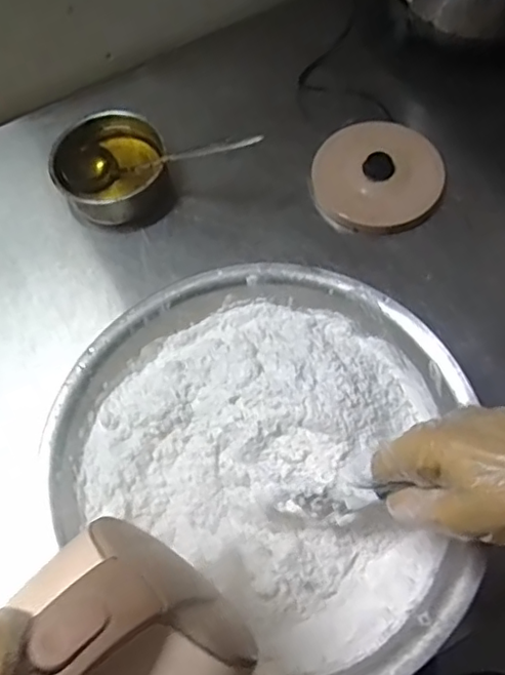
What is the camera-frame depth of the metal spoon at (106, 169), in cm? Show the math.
Edges: (72, 193), (261, 135)
Physical size across the line of sight ≈ 24.0 cm
Size in the image = √((261 - 72)² + (193 - 135)²) = 198 px
Focal length ≈ 610 px
Depth = focal length × physical size / size in the image = 610 × 24.0 / 198 = 73.9 cm
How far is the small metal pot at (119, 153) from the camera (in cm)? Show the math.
Edges: (48, 168), (169, 168)
Physical size across the line of sight ≈ 14.6 cm
Size in the image = 169 - 48 = 121 px
Depth = focal length × physical size / size in the image = 610 × 14.6 / 121 = 73.6 cm
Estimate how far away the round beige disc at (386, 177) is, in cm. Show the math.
Edges: (310, 177), (446, 177)
Physical size across the line of sight ≈ 16.3 cm
Size in the image = 446 - 310 = 136 px
Depth = focal length × physical size / size in the image = 610 × 16.3 / 136 = 73.1 cm
